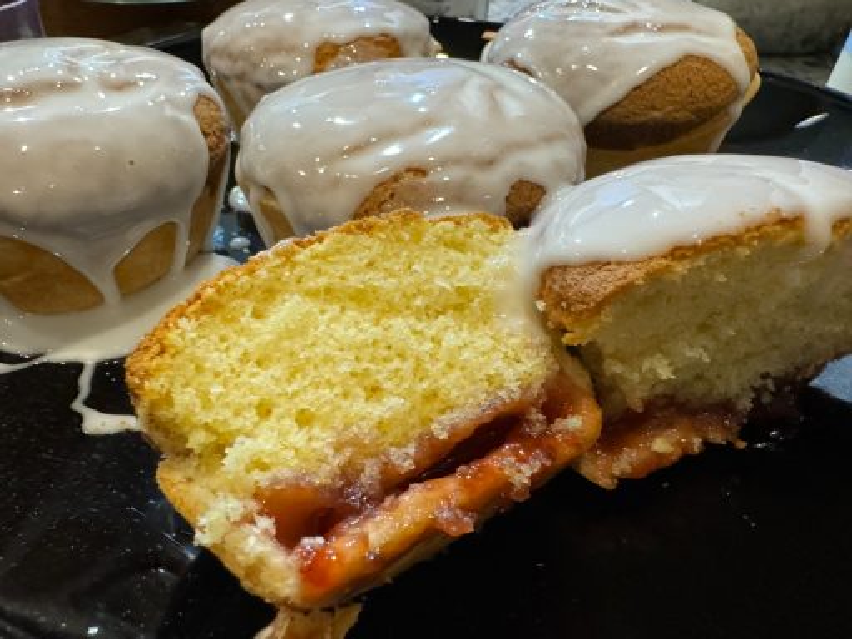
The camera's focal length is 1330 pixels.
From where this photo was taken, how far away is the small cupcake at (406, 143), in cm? 25.9
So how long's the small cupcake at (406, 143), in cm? 6.8
